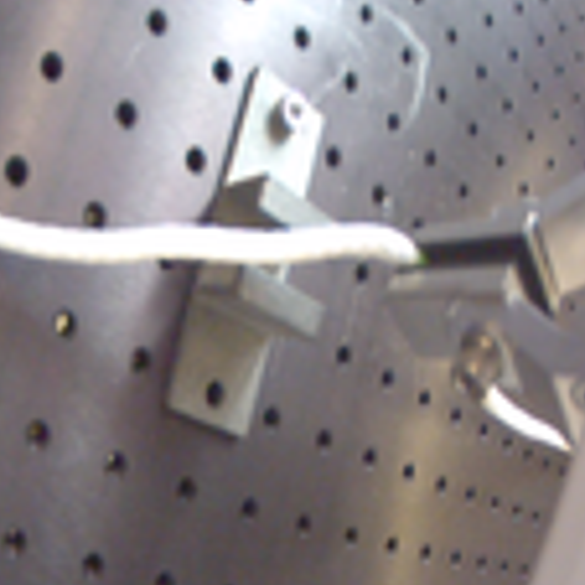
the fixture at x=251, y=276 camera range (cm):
14.5
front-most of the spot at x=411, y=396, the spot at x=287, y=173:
spot at x=287, y=173
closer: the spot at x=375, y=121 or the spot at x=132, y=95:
spot at x=132, y=95
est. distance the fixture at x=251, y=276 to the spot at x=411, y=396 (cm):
10.6
